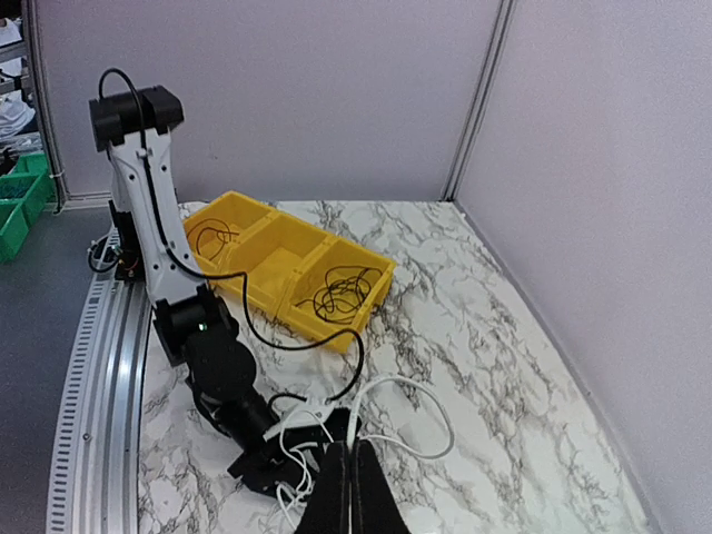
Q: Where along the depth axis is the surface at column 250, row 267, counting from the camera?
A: ~67.6 centimeters
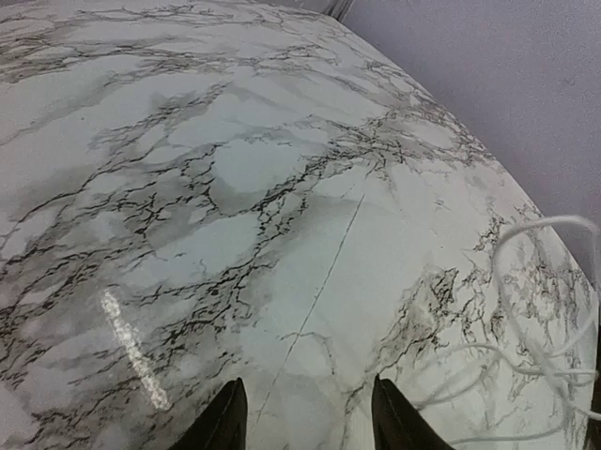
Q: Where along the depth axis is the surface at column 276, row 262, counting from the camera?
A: ~15.3 centimeters
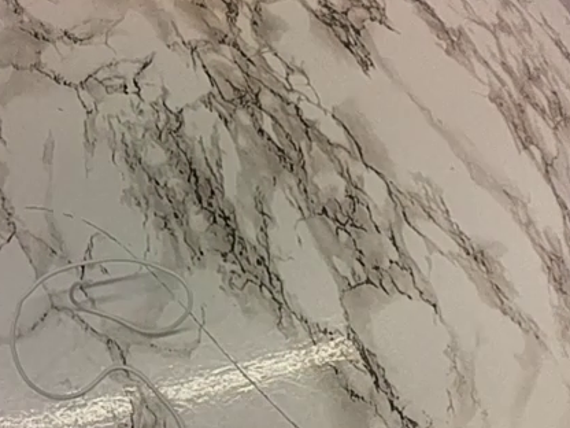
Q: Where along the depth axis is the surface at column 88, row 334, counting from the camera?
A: ~18.5 centimeters
